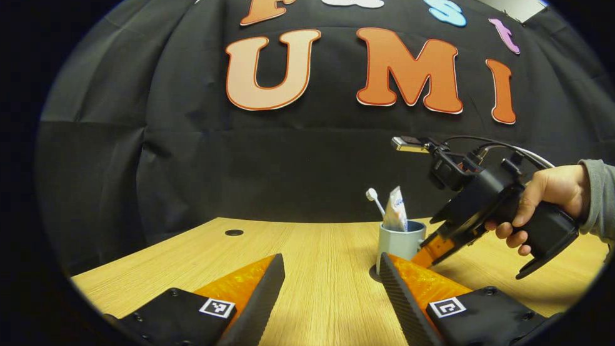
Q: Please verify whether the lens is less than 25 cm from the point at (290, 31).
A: nope
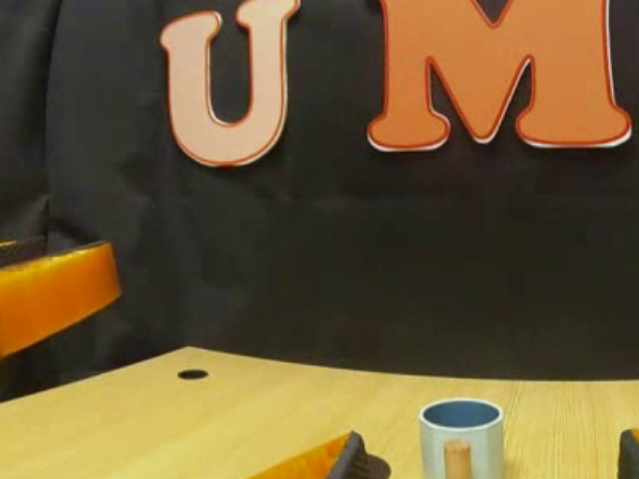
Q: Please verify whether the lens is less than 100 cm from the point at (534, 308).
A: yep
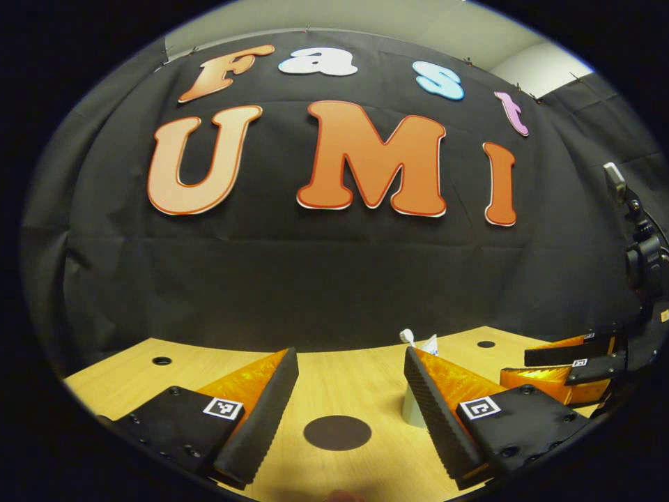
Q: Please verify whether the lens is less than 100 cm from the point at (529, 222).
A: yep
